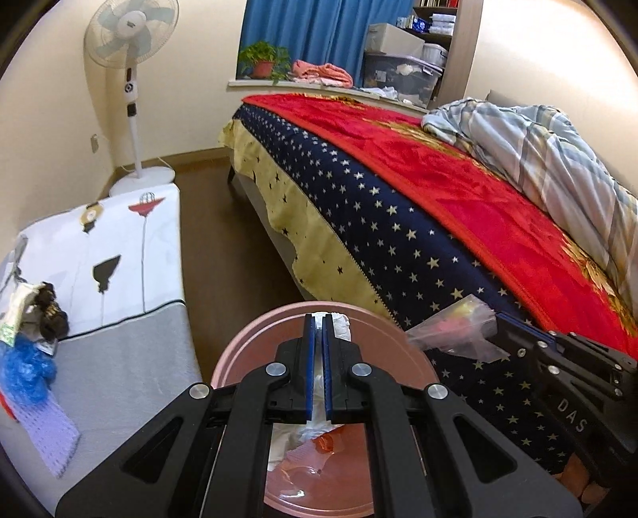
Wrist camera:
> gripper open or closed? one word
Closed
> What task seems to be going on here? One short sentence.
Trash, such as plastic wrappers, is being put into a pink bin.
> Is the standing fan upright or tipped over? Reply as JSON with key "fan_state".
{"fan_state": "upright"}
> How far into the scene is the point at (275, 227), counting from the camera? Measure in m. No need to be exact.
0.54 m
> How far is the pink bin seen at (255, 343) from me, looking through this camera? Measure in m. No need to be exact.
0.25 m
